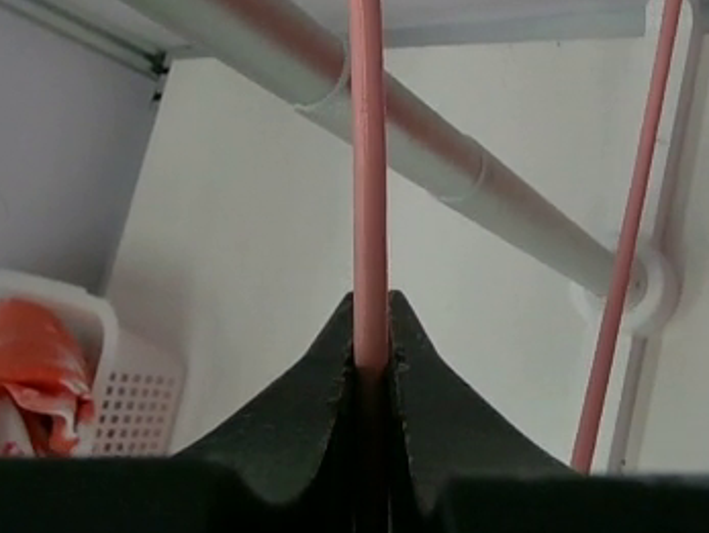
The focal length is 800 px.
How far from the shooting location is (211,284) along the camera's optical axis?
696 millimetres

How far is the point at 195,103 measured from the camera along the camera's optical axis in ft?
2.520

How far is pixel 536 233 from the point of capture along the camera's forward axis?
31.2cm

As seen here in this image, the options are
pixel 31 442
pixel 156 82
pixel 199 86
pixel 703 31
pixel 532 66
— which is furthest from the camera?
pixel 156 82

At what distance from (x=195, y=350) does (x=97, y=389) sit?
11.8 cm

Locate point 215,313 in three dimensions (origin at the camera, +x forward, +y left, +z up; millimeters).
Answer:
(685, 116, -38)

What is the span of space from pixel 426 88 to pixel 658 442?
0.301 metres

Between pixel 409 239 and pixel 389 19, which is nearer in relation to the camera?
pixel 409 239

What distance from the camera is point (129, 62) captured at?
0.844 m

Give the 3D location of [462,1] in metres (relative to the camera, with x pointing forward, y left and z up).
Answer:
(0.560, -0.078, 0.191)

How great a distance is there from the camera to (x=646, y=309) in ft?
1.436

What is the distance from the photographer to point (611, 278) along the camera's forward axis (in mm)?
395

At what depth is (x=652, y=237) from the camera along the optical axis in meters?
0.450

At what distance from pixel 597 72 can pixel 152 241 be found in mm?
440

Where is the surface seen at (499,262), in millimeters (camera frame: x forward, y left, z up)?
(528, -96, 3)

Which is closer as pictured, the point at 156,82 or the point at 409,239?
the point at 409,239

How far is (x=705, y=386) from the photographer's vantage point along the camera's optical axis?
434mm

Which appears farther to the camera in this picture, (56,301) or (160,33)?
(160,33)

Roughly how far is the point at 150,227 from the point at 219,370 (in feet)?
0.582

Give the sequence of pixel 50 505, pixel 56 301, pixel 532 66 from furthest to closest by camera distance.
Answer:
pixel 56 301 > pixel 532 66 > pixel 50 505

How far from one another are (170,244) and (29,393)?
0.230 m

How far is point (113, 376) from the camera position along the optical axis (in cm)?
60.1

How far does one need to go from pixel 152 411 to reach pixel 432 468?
0.610 meters
